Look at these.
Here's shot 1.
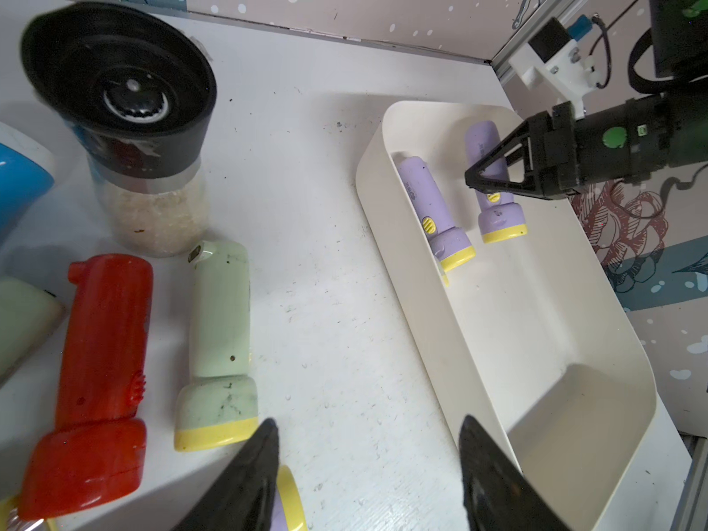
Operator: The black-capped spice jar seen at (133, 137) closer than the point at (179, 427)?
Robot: yes
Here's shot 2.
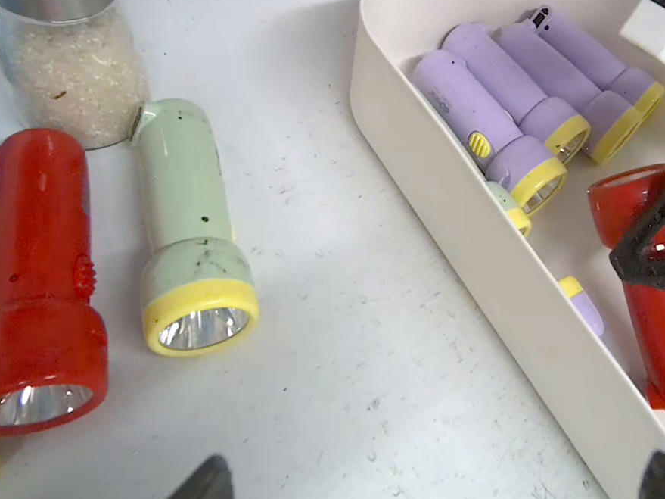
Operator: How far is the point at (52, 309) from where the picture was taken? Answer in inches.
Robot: 8.6 inches
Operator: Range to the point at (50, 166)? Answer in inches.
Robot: 10.0 inches
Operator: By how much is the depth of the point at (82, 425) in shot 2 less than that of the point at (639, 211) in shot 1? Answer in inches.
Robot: 9.5 inches
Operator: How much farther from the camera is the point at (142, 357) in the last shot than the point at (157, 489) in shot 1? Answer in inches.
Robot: 2.7 inches
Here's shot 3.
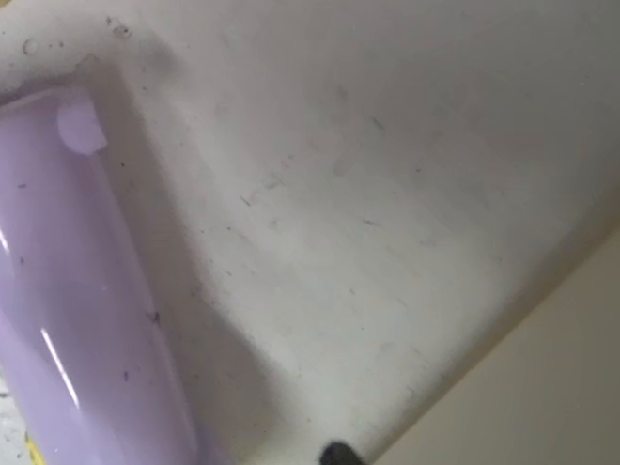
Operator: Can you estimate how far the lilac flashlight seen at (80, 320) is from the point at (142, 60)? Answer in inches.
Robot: 2.3 inches
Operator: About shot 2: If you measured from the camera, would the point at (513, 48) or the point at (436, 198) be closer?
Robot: the point at (436, 198)
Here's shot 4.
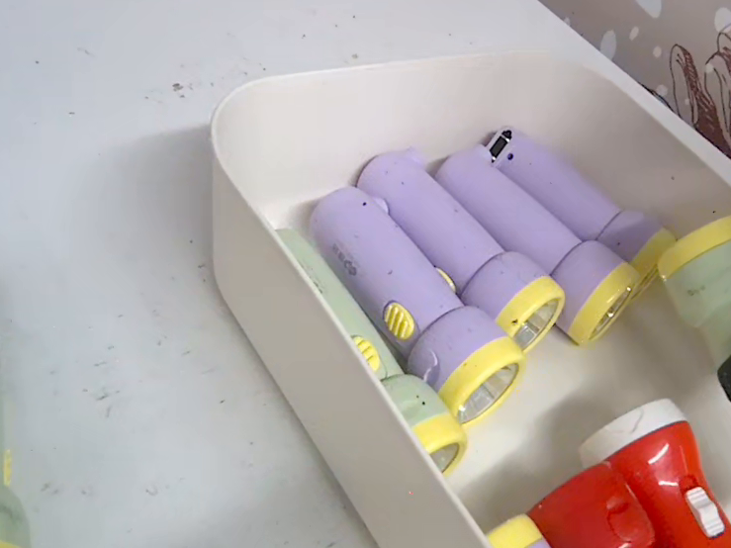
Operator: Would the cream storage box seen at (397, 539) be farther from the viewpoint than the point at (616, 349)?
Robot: no
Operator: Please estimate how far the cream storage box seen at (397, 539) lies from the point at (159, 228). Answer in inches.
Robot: 7.4 inches
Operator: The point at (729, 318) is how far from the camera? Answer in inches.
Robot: 10.7 inches
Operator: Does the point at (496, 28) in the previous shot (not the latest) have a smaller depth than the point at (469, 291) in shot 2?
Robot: yes
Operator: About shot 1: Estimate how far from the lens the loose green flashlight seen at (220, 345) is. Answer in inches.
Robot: 7.4 inches
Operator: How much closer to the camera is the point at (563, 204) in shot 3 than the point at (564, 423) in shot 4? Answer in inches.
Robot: 4.7 inches
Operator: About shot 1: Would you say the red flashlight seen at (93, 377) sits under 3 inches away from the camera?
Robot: no
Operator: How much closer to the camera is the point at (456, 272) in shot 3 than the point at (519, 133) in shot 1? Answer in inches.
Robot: 2.9 inches
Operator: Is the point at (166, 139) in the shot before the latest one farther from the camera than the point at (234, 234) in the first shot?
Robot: no
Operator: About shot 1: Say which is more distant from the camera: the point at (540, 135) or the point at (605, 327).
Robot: the point at (605, 327)
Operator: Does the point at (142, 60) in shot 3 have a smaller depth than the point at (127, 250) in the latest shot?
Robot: yes
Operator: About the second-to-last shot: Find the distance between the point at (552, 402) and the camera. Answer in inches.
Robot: 6.6 inches
